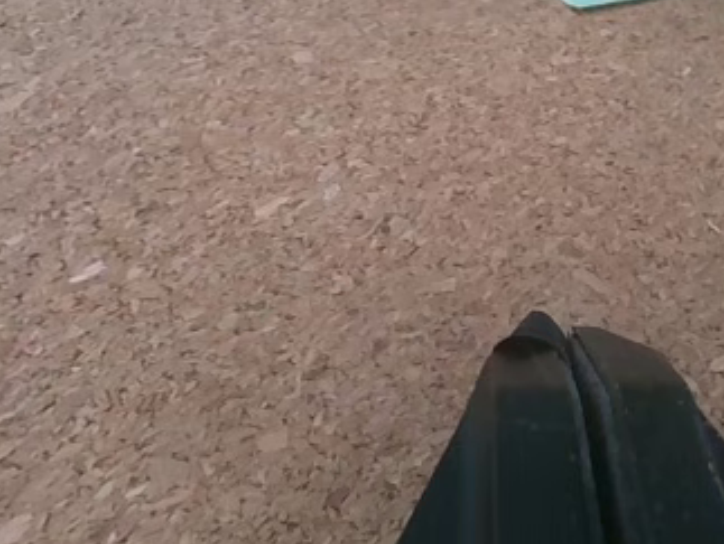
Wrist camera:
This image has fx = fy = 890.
(1) Judging by depth only, is the point at (258, 43) nearer to the viewer than the point at (61, 475)?
Solution: No
(2) how far is it the point at (258, 43) to the point at (662, 207)
Answer in a sentence.
Solution: I'd say 7.5 cm.
(3) Could you estimate how far the point at (346, 137) is from the camera? Answer in a sentence.
Solution: The point at (346, 137) sits about 13.7 cm away.
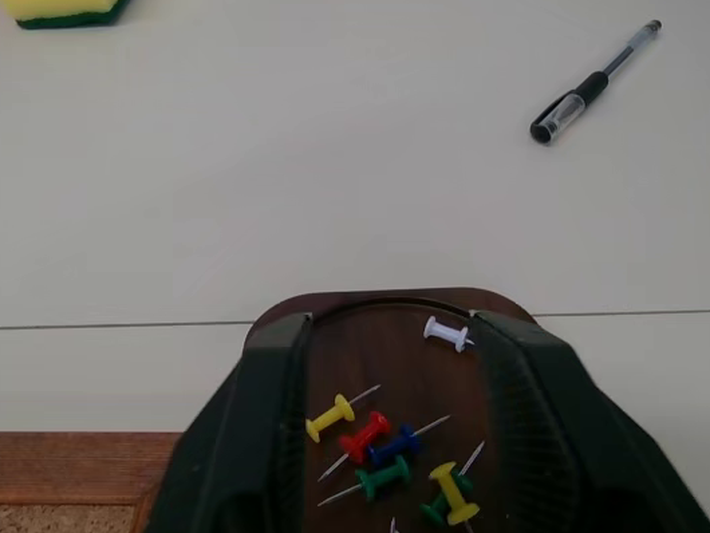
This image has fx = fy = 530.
(4) Judging by depth only, is the pushpins near (383, 477) nearer to the viewer than the pen near (592, 82)?
Solution: Yes
(5) how far is it the point at (105, 0) to the pushpins near (383, 477)
Answer in a sentence.
Solution: I'd say 35.9 cm.
(6) Could you estimate how far the point at (568, 435) is from the camera? Answer in a sentence.
Solution: The point at (568, 435) sits about 6.1 cm away.
